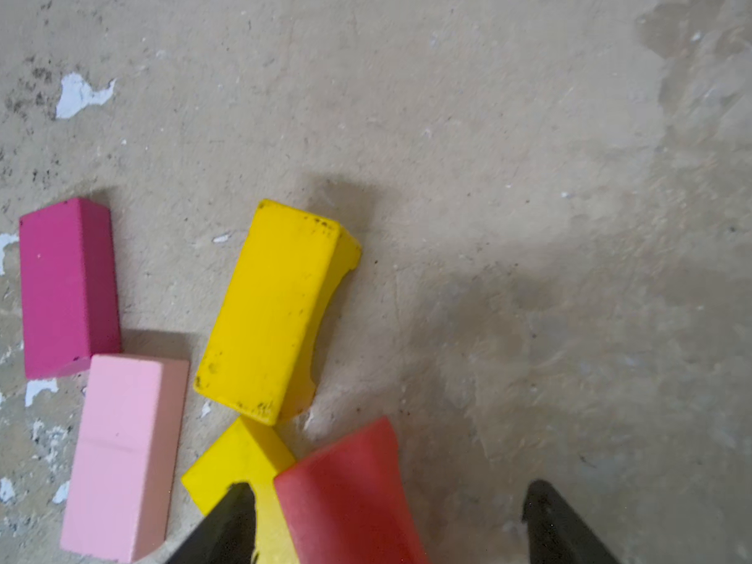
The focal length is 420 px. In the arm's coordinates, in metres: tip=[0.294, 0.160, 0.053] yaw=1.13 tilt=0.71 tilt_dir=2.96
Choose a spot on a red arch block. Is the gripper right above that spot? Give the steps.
Red arch block: at (361, 536)
Spot straight below the gripper: (396, 488)
Offset right in the picture: about -0.009 m
Offset up in the picture: about -0.010 m
Picture right, in the arm's axes = (cos(yaw), sin(yaw)) = (cos(1.13), sin(1.13)) = (0.427, 0.904)
Picture up, in the arm's axes = (-sin(yaw), cos(yaw)) = (-0.904, 0.427)
Move = offset right * picture right + offset up * picture up = -0.009 * (0.427, 0.904) + (-0.010) * (-0.904, 0.427) = (0.005, -0.012) m
Target = tip + move = (0.294, 0.160) + (0.005, -0.012) = (0.299, 0.148) m
Distance to move = sqrt(0.005^2 + (-0.012)^2) = 0.013 m
Lined up (within 0.02 m)? 0.013 < 0.02, so yes
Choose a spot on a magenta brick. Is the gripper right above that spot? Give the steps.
Magenta brick: at (70, 286)
Spot straight below the gripper: (396, 488)
Offset right in the picture: about -0.123 m
Offset up in the picture: about 0.057 m
Picture right, in the arm's axes = (cos(yaw), sin(yaw)) = (cos(1.13), sin(1.13)) = (0.427, 0.904)
Picture up, in the arm's axes = (-sin(yaw), cos(yaw)) = (-0.904, 0.427)
Move = offset right * picture right + offset up * picture up = -0.123 * (0.427, 0.904) + 0.057 * (-0.904, 0.427) = (-0.104, -0.087) m
Target = tip + move = (0.294, 0.160) + (-0.104, -0.087) = (0.190, 0.073) m
Distance to move = sqrt((-0.104)^2 + (-0.087)^2) = 0.136 m
Lined up (within 0.02 m)? 0.136 >= 0.02, so no
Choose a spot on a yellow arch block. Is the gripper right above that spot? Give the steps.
Yellow arch block: at (267, 305)
Spot straight below the gripper: (396, 488)
Offset right in the picture: about -0.037 m
Offset up in the picture: about 0.046 m
Picture right, in the arm's axes = (cos(yaw), sin(yaw)) = (cos(1.13), sin(1.13)) = (0.427, 0.904)
Picture up, in the arm's axes = (-sin(yaw), cos(yaw)) = (-0.904, 0.427)
Move = offset right * picture right + offset up * picture up = -0.037 * (0.427, 0.904) + 0.046 * (-0.904, 0.427) = (-0.057, -0.014) m
Target = tip + move = (0.294, 0.160) + (-0.057, -0.014) = (0.237, 0.146) m
Distance to move = sqrt((-0.057)^2 + (-0.014)^2) = 0.059 m
Lined up (within 0.02 m)? 0.059 >= 0.02, so no
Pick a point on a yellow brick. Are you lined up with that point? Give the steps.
Yellow brick: at (240, 452)
Spot straight below the gripper: (396, 488)
Offset right in the picture: about -0.053 m
Offset up in the picture: about 0.005 m
Picture right, in the arm's axes = (cos(yaw), sin(yaw)) = (cos(1.13), sin(1.13)) = (0.427, 0.904)
Picture up, in the arm's axes = (-sin(yaw), cos(yaw)) = (-0.904, 0.427)
Move = offset right * picture right + offset up * picture up = -0.053 * (0.427, 0.904) + 0.005 * (-0.904, 0.427) = (-0.027, -0.046) m
Target = tip + move = (0.294, 0.160) + (-0.027, -0.046) = (0.267, 0.114) m
Distance to move = sqrt((-0.027)^2 + (-0.046)^2) = 0.053 m
Lined up (within 0.02 m)? 0.053 >= 0.02, so no
